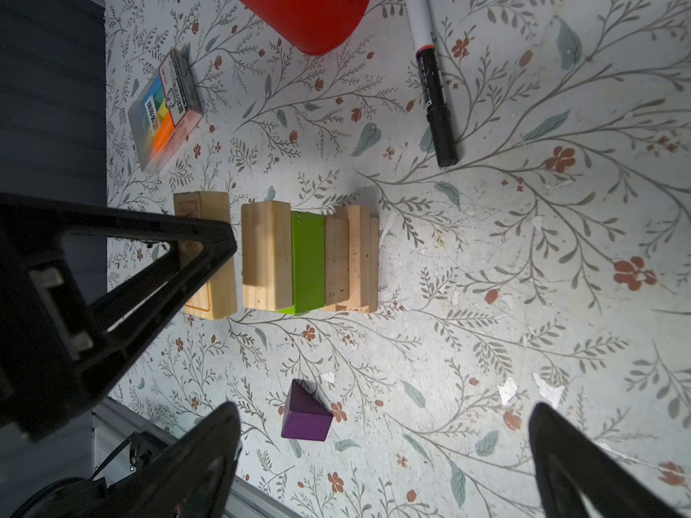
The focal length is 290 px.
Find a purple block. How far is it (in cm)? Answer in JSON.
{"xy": [306, 417], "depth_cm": 26.6}
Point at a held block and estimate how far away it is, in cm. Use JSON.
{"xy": [216, 281], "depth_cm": 14.4}
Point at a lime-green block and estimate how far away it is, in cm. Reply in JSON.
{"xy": [307, 262], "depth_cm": 18.7}
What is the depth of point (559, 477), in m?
0.08
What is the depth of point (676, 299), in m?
0.16
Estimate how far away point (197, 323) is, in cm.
38.4
